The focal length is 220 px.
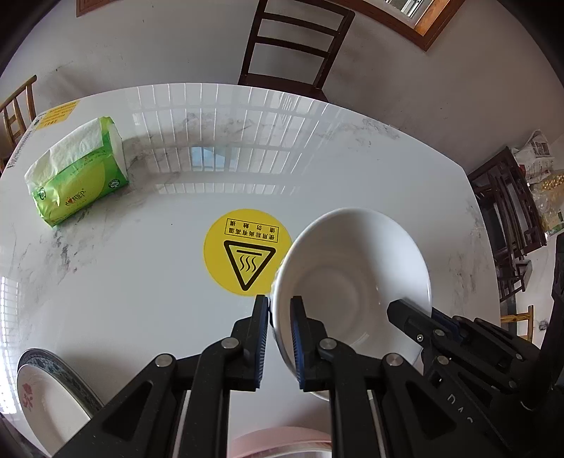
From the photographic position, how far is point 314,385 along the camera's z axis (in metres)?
0.065

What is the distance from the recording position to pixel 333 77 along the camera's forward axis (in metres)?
0.755

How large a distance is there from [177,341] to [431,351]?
20.8cm

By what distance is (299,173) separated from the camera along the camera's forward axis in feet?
0.930

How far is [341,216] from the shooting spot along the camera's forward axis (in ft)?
0.404

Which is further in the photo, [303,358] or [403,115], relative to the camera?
[403,115]

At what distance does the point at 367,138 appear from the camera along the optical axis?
1.186 feet

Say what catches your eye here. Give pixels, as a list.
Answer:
- patterned plate (53,394)
- pink dish (282,442)

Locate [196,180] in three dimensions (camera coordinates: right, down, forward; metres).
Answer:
(-0.099, -0.076, 0.242)

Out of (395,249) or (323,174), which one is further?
(323,174)

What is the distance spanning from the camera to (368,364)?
0.225ft

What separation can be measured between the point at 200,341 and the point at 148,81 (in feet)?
3.467

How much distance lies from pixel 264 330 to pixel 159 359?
4.7 centimetres

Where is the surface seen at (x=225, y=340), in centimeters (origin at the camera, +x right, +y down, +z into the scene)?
(-2.1, 3.9, 7.8)

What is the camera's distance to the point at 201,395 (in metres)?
0.049

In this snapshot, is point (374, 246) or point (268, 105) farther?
point (268, 105)

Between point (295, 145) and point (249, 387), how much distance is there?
12.28 inches

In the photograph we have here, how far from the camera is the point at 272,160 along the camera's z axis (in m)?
0.280
